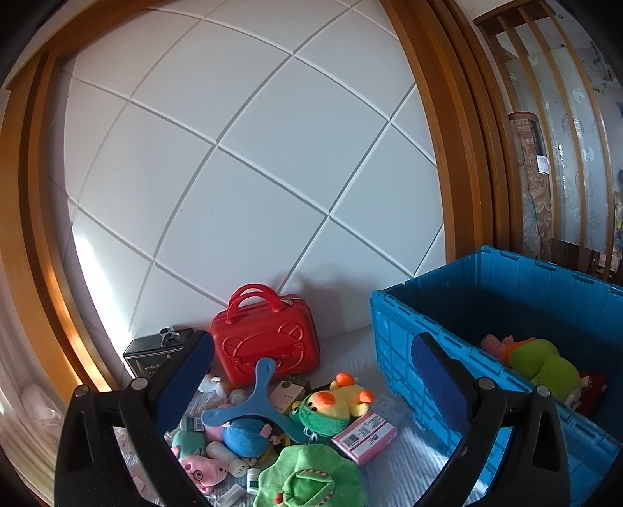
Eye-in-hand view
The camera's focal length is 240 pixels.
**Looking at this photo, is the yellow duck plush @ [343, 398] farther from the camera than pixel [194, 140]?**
Nope

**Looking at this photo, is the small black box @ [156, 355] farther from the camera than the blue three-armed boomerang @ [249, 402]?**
Yep

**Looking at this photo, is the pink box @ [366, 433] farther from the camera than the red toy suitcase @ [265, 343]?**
Nope

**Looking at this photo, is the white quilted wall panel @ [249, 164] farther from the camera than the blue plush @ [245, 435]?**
Yep

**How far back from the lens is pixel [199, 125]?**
60.1 cm

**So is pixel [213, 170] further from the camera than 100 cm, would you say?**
Nope

